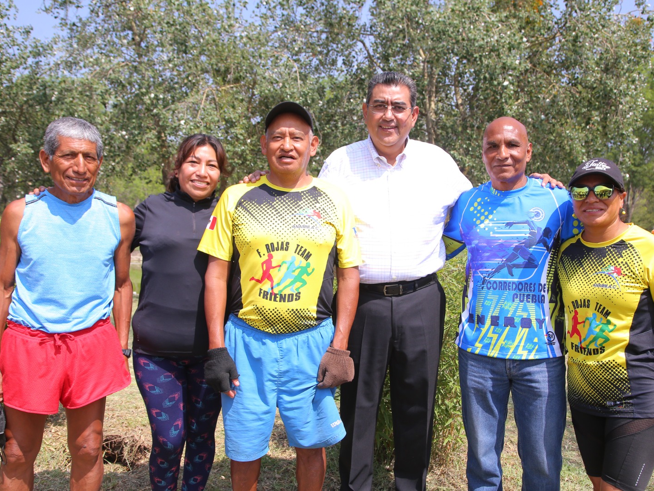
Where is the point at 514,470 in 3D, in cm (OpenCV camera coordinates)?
(142, 170, 386)

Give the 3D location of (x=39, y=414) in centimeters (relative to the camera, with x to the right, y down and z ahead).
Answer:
(-147, 86, 266)

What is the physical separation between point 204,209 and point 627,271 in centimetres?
221

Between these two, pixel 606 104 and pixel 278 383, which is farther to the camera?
pixel 606 104

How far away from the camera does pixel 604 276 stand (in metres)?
2.45

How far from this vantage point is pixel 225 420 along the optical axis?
2.61 meters

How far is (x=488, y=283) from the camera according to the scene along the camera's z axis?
8.93 feet

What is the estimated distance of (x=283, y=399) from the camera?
8.64 feet

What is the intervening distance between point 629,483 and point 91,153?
10.1 feet

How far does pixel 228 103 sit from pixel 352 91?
3.00 metres

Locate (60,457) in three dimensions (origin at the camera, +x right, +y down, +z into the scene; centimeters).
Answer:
(-208, 166, 409)

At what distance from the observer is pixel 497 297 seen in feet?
8.82

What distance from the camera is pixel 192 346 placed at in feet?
8.98

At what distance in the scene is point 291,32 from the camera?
1179 centimetres

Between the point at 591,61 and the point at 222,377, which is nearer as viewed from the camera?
the point at 222,377

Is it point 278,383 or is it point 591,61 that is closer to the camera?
point 278,383

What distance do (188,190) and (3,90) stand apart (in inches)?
455

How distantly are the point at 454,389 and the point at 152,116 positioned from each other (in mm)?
9237

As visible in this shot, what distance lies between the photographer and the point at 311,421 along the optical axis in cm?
266

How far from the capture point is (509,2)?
466 inches

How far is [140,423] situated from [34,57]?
10996 mm
